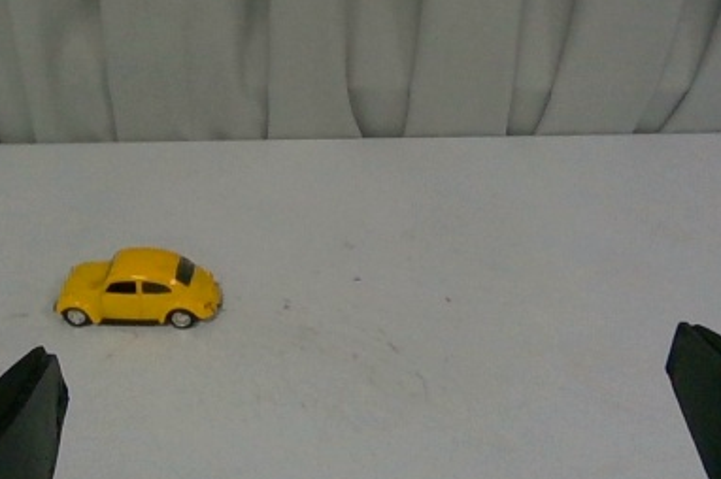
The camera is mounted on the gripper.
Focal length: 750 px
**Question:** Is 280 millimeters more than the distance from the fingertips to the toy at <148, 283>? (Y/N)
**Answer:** N.

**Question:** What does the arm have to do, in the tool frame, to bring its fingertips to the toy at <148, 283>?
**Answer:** 87 millimeters left; 221 millimeters down; 302 millimeters forward.

